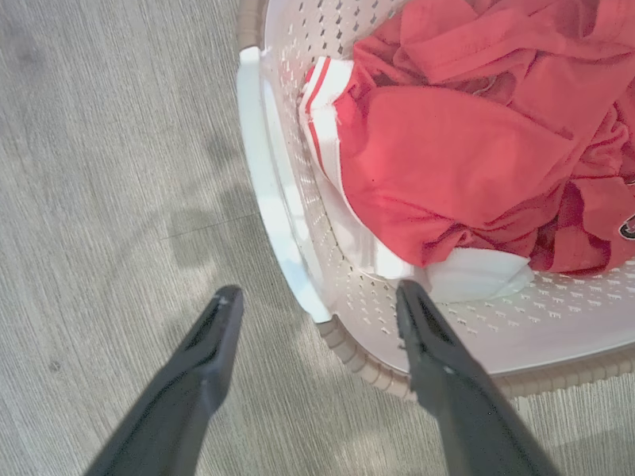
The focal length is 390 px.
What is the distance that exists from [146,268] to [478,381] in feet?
1.031

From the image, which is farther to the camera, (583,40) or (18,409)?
(18,409)

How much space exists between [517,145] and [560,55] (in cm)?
5.8

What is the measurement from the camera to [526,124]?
0.243 m

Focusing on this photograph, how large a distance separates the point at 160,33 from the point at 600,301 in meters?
0.362

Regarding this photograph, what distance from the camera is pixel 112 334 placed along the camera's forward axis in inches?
13.33

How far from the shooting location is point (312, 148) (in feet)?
0.821

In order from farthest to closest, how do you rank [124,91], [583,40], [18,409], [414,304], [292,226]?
[18,409]
[124,91]
[583,40]
[292,226]
[414,304]

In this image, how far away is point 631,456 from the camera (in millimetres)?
355

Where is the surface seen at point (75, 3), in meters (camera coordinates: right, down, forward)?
(-0.188, -0.183, 0.303)

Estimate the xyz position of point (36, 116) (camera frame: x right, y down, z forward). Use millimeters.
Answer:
(-226, -98, 316)

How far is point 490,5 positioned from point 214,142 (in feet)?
0.708

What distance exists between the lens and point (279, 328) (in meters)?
0.335

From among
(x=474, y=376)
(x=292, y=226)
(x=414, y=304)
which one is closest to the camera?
(x=474, y=376)

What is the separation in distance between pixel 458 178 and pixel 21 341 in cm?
38.6

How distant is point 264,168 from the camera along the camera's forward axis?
0.507 ft

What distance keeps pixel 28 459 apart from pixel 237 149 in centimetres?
35.0

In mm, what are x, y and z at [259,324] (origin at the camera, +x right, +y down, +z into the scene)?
(-49, 74, 334)

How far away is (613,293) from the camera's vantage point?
0.226m

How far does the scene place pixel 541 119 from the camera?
0.802ft

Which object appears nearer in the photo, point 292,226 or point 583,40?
point 292,226

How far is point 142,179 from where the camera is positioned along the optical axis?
32.0 centimetres

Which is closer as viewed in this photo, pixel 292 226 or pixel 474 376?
pixel 474 376
